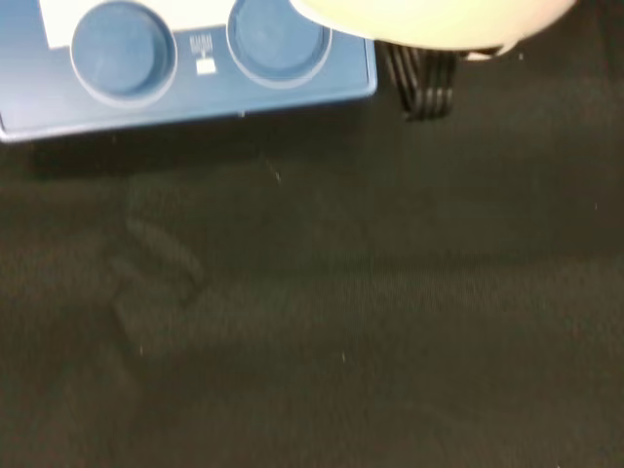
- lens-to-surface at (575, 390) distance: 25.1 cm
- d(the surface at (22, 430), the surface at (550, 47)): 28.6 cm
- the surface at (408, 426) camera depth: 25.1 cm
